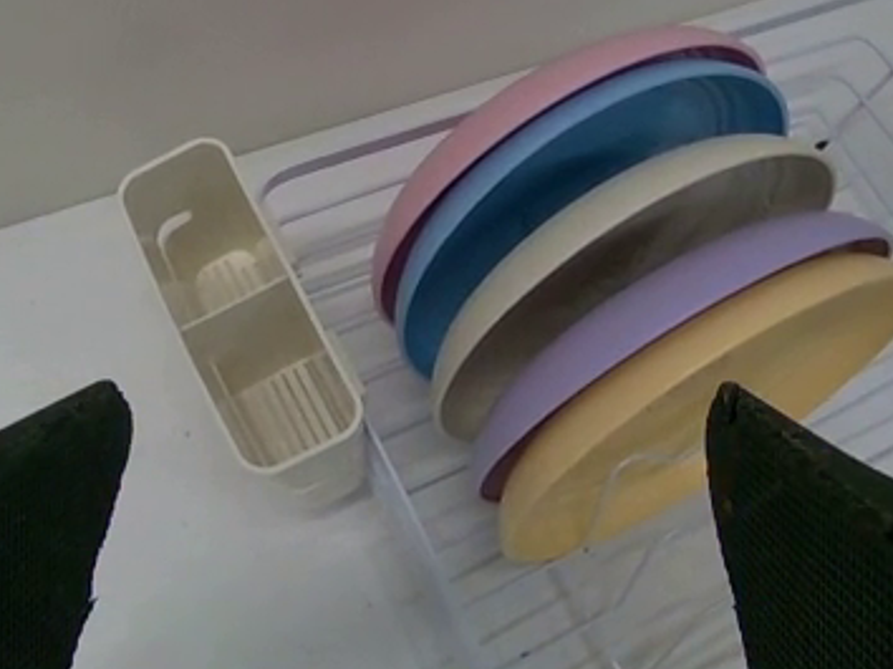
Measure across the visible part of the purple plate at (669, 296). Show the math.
Real size ≈ 16.0 cm
Edge pixels: (472, 450), (846, 215)
Apparent size = √((846 - 472)² + (450 - 215)²) = 442 px
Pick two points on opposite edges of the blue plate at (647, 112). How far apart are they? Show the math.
Real size ≈ 16.1 cm
Edge pixels: (397, 303), (744, 68)
Apparent size = √((744 - 397)² + (303 - 68)²) = 419 px
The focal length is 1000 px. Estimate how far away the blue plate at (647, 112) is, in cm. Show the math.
Depth = focal length × real size / apparent size = 1000 × 16.1 / 419 = 38.4 cm
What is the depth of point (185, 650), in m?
0.42
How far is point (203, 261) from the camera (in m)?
0.37
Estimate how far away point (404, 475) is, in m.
0.48
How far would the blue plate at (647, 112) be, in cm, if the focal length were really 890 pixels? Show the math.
Depth = focal length × real size / apparent size = 890 × 16.1 / 419 = 34.2 cm
